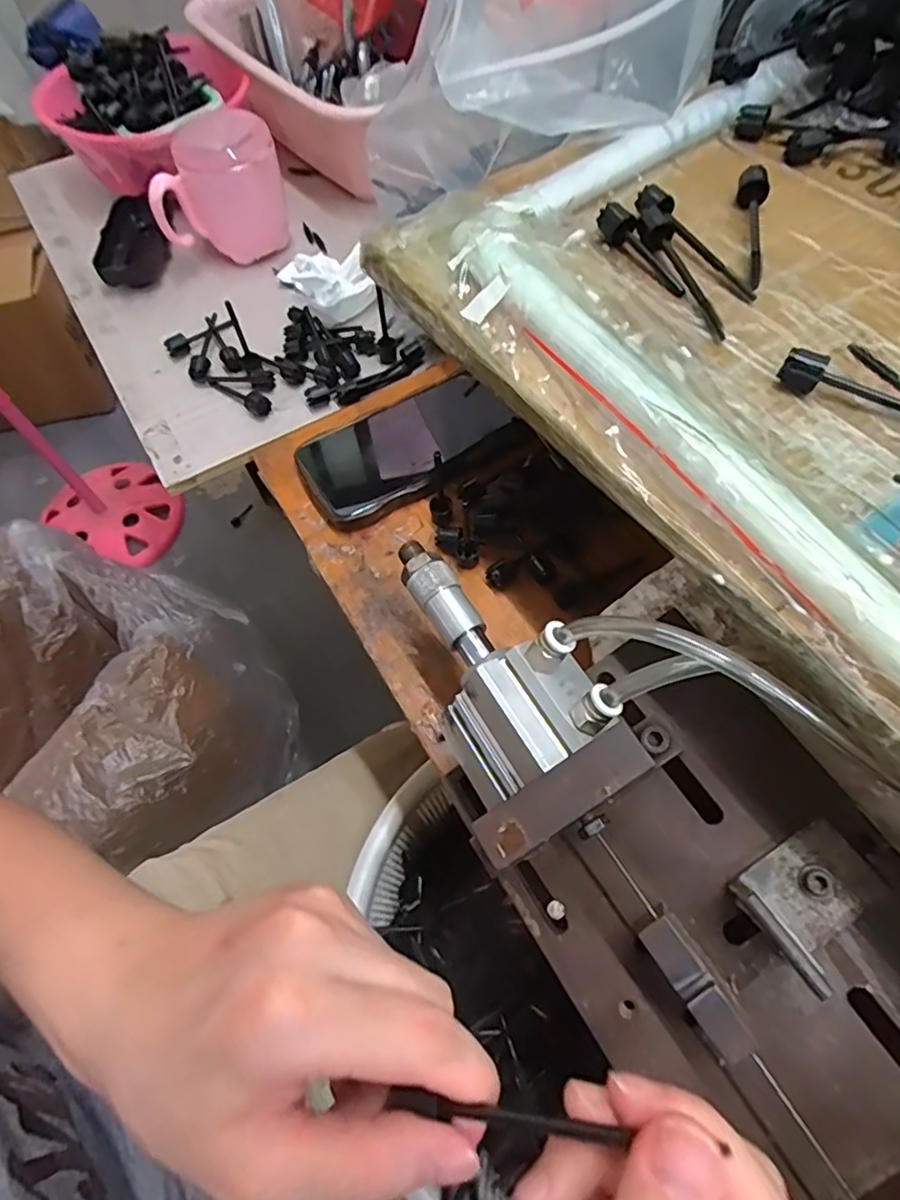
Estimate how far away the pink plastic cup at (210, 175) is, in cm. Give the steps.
Endpoints: (240, 109), (240, 266)
True span ≈ 13.4 cm
Span in pixels = 266 − 109 = 157 px
Focal length ≈ 600 px
Distance from the camera = focal length × true span ÷ span in pixels = 600 × 13.4 ÷ 157 = 51.2 cm
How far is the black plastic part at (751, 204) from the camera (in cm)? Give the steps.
Endpoints: (760, 164), (749, 290)
True span ≈ 6.3 cm
Span in pixels = √((760 − 749)² + (290 − 164)²) = 126 px
Distance from the camera = focal length × true span ÷ span in pixels = 600 × 6.3 ÷ 126 = 30.0 cm
